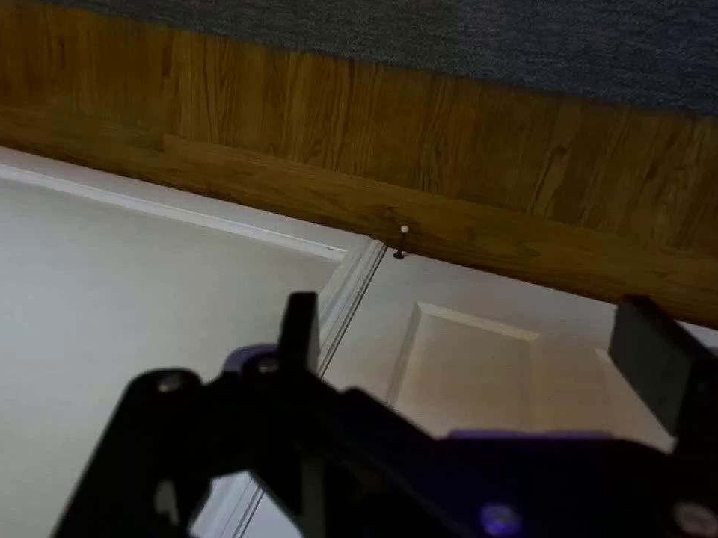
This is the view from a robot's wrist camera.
Tell me the distance from the viewpoint to the surface at <708, 305>. A rough figure will do.
approx. 1.2 meters

depth from camera for the surface at <672, 311>
A rough figure will do.
approx. 1.2 meters

Can you tell how far the surface at <31, 137> is from the camera? A rough figure will do.
approx. 1.5 meters

Looking at this photo, what's the depth of the surface at <694, 288>? A rough figure will do.
approx. 1.2 meters

The surface at <655, 194> is how far from the camera? A rough figure will do.
approx. 1.1 meters

Please determine how far apart the surface at <672, 311> and the surface at <655, 194> are. A rough figure will do.
approx. 0.3 meters

